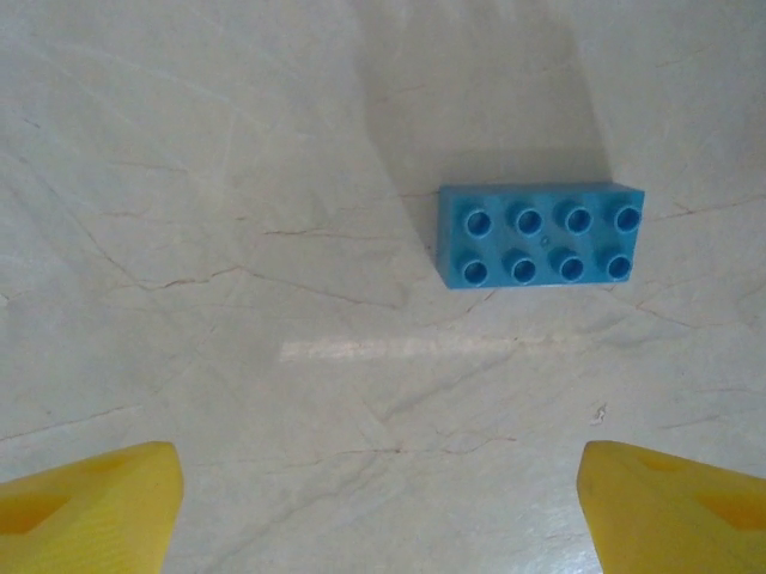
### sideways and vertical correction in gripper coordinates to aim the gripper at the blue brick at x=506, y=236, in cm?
4.1 to the right / 2.2 up

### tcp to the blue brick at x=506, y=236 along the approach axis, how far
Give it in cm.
7.3

